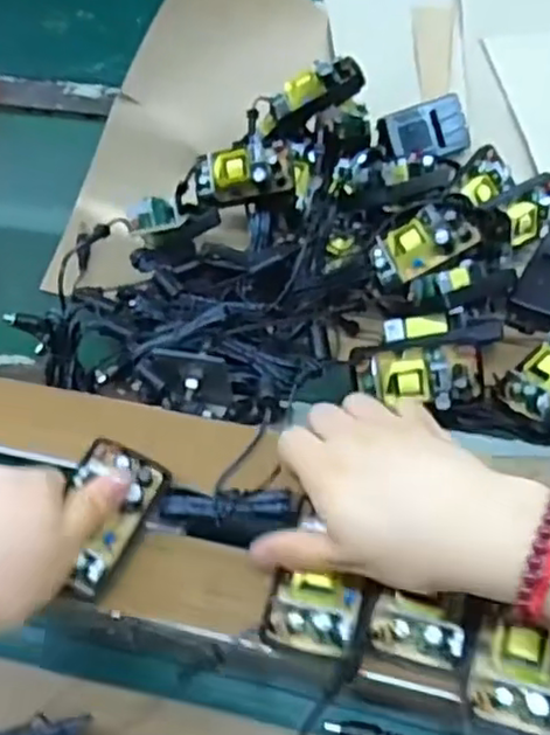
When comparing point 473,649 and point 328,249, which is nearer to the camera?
point 473,649

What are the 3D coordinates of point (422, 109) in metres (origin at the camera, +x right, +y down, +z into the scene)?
(0.124, -0.217, 0.644)

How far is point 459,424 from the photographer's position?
1.638 ft

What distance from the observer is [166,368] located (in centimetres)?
50.3

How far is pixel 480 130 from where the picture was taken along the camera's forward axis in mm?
687

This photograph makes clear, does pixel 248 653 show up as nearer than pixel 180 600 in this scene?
Yes

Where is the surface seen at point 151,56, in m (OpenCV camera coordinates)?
(-0.106, -0.267, 0.664)

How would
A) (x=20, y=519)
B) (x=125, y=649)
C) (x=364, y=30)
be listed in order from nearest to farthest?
(x=20, y=519), (x=125, y=649), (x=364, y=30)

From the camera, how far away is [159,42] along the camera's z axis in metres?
0.66

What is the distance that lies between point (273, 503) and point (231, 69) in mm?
437

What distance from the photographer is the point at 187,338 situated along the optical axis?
0.51 m

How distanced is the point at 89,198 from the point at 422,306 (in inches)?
12.36

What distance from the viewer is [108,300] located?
588mm

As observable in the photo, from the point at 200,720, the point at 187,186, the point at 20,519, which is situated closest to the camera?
the point at 20,519

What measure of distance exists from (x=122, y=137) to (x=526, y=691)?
1.768 ft

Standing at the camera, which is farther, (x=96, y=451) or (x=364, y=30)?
(x=364, y=30)

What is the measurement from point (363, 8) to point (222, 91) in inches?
8.51

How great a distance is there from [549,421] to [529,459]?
28 mm

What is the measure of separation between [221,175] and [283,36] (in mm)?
180

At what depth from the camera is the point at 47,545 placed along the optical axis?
34.6cm

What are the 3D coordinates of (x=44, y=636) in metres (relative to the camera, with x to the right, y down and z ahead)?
(-0.115, 0.135, 0.382)

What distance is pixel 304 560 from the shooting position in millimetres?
371

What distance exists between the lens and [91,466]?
0.40 meters
